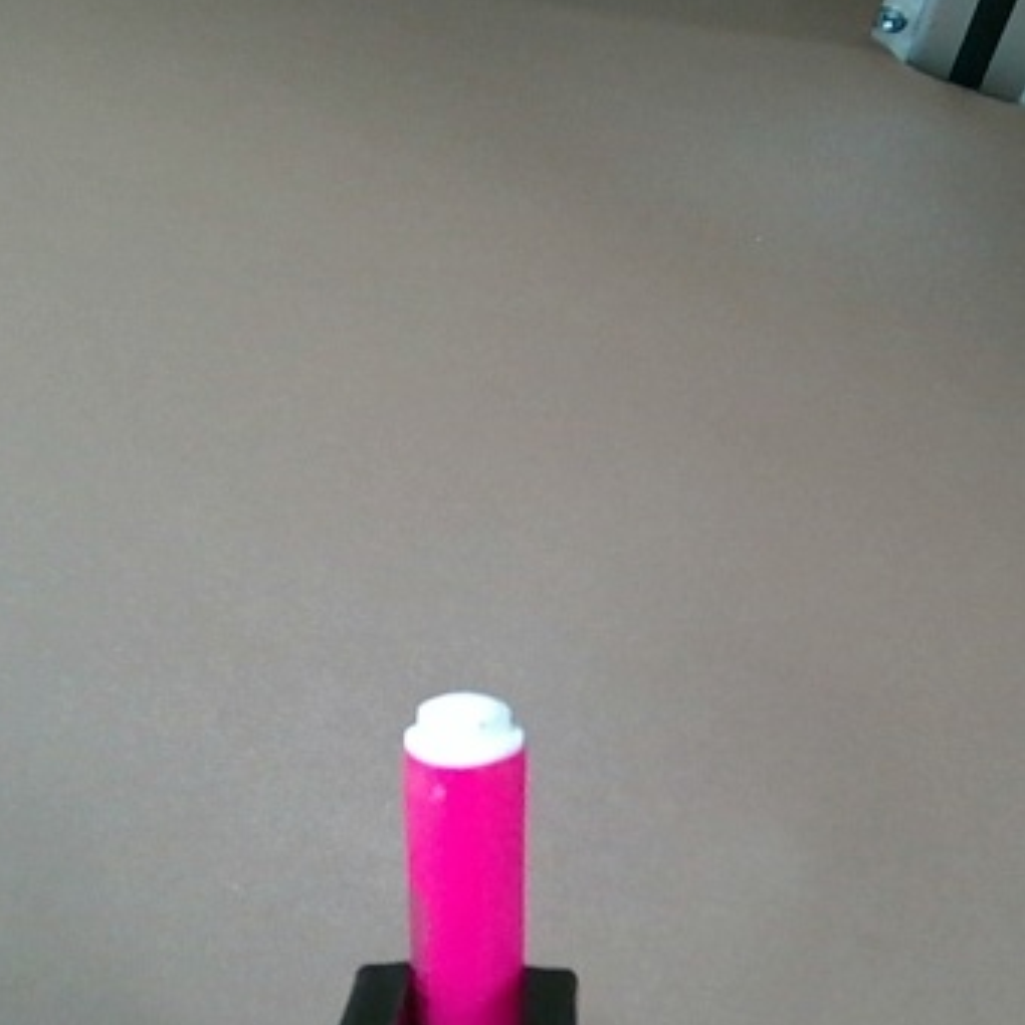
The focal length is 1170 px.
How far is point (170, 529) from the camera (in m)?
0.332
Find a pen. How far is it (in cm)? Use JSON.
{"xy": [465, 917], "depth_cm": 13.9}
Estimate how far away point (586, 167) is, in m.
0.379
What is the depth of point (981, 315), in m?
0.356
